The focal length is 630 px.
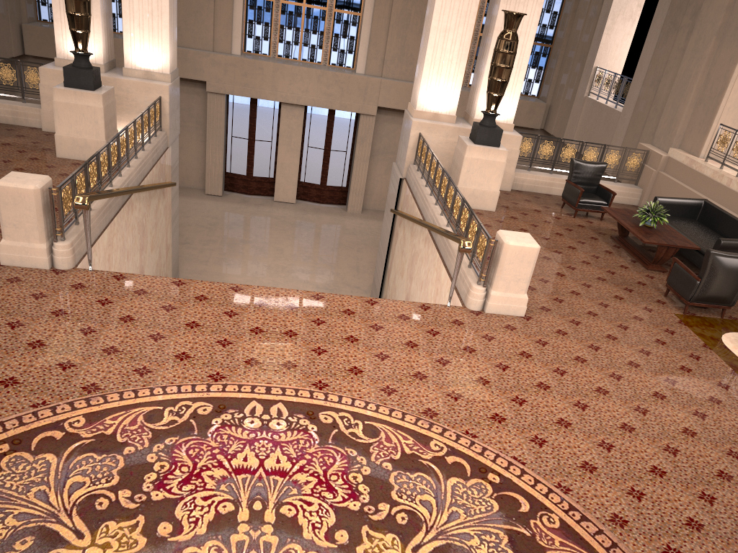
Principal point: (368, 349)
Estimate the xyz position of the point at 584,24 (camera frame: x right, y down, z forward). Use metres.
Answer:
(5.37, -8.10, 15.81)

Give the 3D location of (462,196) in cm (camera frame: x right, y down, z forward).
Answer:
(114, -187, 774)

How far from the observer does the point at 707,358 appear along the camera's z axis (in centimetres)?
670

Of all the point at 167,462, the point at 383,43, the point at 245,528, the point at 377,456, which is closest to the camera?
the point at 245,528

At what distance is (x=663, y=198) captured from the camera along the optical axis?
9.89 meters

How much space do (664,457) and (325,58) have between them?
1516 cm

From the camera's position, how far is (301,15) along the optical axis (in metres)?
16.4

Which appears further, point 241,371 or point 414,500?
point 241,371

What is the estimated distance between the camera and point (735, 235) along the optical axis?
30.2ft

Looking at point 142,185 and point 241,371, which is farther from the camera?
point 142,185

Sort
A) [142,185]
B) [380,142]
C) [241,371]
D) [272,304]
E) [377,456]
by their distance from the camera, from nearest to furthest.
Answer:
[377,456] → [241,371] → [272,304] → [142,185] → [380,142]

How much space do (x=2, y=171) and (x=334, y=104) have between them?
395 inches

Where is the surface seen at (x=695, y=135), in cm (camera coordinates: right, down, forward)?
(569, -374, 1108)

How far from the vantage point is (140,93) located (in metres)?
10.1

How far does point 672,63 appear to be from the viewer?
11.9 metres

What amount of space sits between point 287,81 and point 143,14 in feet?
22.7

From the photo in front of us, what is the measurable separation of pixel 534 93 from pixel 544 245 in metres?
10.7

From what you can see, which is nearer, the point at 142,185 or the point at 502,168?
the point at 142,185

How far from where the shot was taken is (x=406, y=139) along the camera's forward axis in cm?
1100

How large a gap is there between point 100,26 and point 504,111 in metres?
6.64

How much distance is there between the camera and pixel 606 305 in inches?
296

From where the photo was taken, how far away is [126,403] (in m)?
4.61

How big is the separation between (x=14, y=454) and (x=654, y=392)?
17.3 feet
